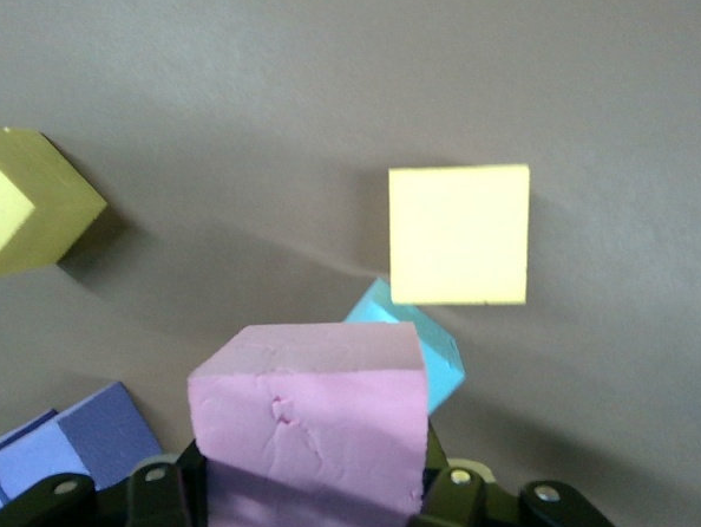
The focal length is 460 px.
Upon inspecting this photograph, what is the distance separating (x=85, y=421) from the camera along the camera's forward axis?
272mm

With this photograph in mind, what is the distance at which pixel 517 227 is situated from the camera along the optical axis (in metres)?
0.20

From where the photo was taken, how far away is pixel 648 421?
0.27 metres

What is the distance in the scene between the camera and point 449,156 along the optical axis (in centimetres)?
25.9

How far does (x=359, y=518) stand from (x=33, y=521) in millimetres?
72

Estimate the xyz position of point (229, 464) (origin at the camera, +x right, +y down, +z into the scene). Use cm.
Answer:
(-3.1, 5.2, 11.6)

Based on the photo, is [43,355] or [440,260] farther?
[43,355]

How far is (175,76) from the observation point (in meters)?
0.27

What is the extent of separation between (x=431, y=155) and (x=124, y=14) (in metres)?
0.20

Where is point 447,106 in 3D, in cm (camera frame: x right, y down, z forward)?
(5.4, -8.7, 25.5)

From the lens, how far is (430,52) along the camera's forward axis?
25.2 centimetres

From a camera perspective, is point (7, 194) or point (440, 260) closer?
point (440, 260)

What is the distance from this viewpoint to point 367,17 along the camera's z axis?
0.831ft

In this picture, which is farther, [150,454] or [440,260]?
[150,454]

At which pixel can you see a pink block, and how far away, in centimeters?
(307, 423), 11.2 centimeters

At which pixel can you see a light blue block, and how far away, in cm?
(437, 351), 22.2 cm

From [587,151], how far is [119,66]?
27.6cm

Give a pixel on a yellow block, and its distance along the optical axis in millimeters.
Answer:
(458, 233), 202 millimeters

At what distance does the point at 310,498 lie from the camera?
0.376ft

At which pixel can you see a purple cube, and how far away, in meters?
(64, 451), 0.256 meters

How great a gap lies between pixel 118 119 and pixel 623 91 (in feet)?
0.95
